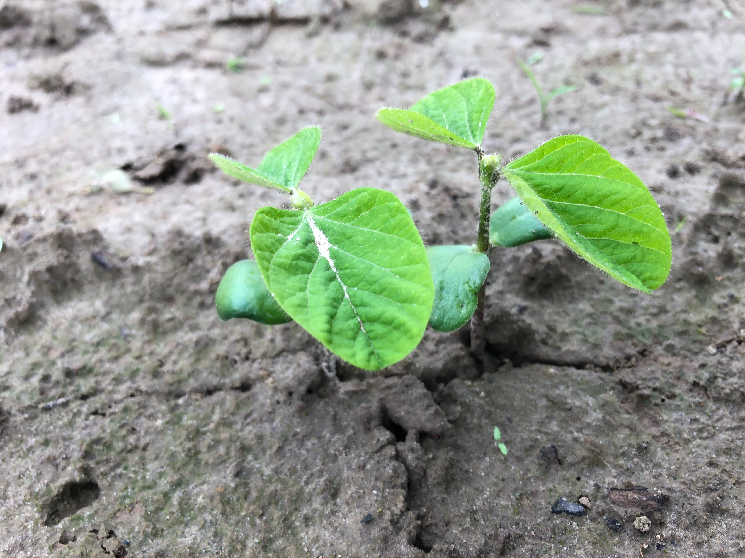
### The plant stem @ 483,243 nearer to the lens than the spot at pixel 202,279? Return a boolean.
true

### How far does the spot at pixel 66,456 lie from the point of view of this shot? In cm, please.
11.5 cm

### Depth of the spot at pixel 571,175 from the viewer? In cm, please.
9.3 cm

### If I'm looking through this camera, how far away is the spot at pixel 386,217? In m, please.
0.090 m

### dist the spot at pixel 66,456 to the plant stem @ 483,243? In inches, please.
3.5 in

